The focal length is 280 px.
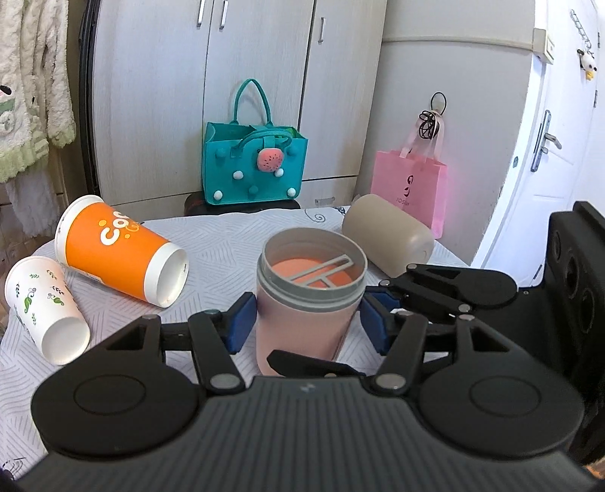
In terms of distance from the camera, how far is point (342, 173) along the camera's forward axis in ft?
4.073

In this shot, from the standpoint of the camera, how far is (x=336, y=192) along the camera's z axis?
1.282 metres

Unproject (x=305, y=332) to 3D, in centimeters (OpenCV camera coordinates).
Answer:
(0.0, 5.0, 13.7)

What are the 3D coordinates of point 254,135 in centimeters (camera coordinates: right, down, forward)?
(-13.7, -26.0, 70.6)

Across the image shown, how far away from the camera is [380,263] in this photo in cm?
33.1

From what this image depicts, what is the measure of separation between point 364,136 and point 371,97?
18.0 centimetres

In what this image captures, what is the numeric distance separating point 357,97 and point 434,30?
0.441 m

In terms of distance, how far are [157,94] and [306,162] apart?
2.070 feet

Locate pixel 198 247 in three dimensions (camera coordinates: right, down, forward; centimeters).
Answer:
(-13.4, 1.7, 33.3)

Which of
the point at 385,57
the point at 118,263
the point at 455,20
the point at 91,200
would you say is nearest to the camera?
the point at 118,263

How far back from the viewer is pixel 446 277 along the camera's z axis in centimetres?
17.6

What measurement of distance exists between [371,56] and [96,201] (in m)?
1.137

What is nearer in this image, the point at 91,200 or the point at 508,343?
the point at 508,343

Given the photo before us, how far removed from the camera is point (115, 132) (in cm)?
66.0

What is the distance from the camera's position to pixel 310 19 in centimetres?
77.9

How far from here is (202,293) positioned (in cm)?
26.8

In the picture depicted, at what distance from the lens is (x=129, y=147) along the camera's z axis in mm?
711

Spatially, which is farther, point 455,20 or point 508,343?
point 455,20

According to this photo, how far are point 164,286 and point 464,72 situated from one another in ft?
3.265

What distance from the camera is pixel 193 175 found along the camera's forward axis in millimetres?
881

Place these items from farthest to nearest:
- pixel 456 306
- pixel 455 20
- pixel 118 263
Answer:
pixel 455 20, pixel 118 263, pixel 456 306

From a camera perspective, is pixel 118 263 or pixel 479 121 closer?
pixel 118 263

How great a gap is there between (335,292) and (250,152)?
67.5cm
